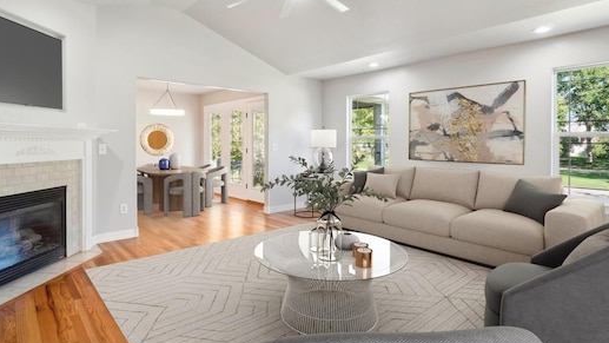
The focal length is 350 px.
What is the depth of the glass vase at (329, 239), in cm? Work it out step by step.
Edge pixels: (329, 211), (329, 261)
Real span ≈ 36.6 cm
Apparent span = 261 - 211 = 50 px
Depth = focal length · real span / apparent span = 350 · 36.6 / 50 = 256.2 cm
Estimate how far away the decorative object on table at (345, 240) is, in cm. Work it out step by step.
Edge pixels: (334, 240), (359, 240)
Real span ≈ 19.1 cm
Apparent span = 359 - 334 = 25 px
Depth = focal length · real span / apparent span = 350 · 19.1 / 25 = 267.4 cm
